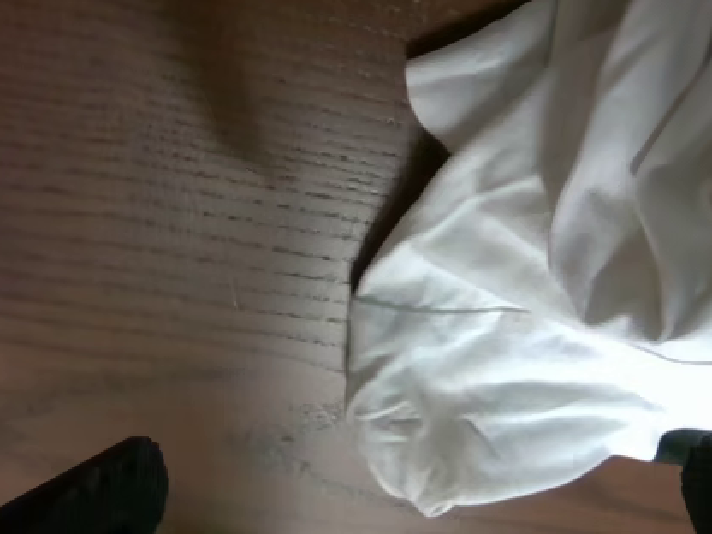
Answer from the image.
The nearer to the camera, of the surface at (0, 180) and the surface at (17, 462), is the surface at (0, 180).
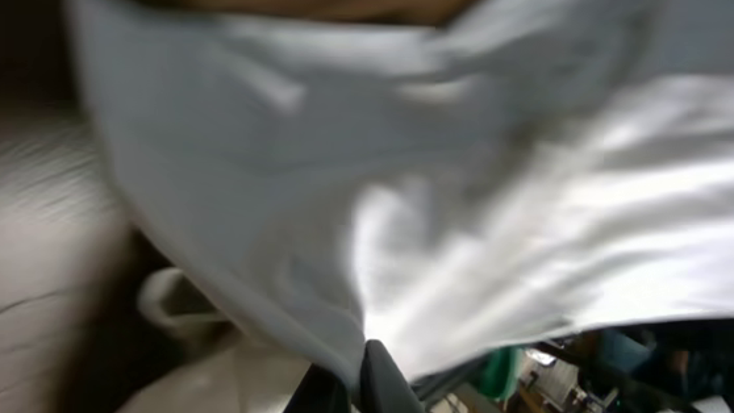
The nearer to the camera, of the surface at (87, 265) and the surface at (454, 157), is the surface at (87, 265).
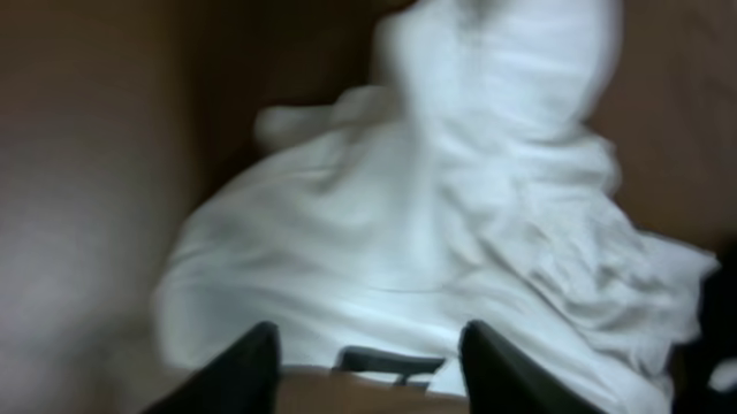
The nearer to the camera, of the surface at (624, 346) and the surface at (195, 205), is the surface at (195, 205).
